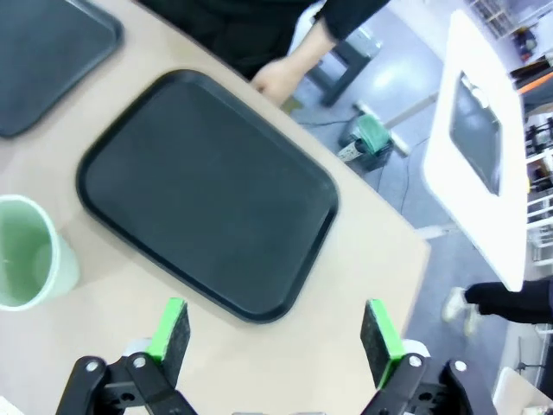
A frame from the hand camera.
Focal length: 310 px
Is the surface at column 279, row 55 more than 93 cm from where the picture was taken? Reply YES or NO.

NO

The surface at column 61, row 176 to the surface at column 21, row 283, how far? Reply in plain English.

Measured point to point, the surface at column 61, row 176 and the surface at column 21, row 283 are 15.2 cm apart.

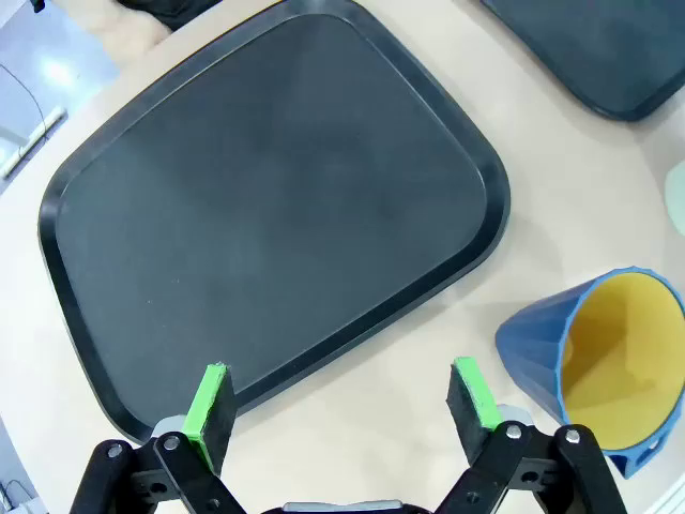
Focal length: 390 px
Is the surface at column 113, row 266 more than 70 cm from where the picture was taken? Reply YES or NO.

NO

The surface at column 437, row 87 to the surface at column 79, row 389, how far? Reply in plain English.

Measured point to point, the surface at column 437, row 87 and the surface at column 79, row 389 are 37.9 cm apart.

